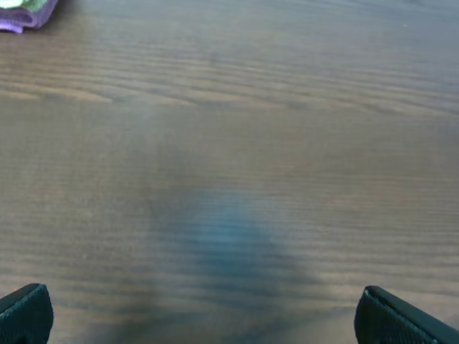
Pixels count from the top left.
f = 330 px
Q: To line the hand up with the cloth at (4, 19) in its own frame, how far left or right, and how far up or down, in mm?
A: 193 millimeters left, 75 millimeters up
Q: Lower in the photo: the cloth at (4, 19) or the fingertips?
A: the fingertips
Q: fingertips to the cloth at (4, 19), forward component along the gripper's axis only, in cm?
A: 28.9 centimeters
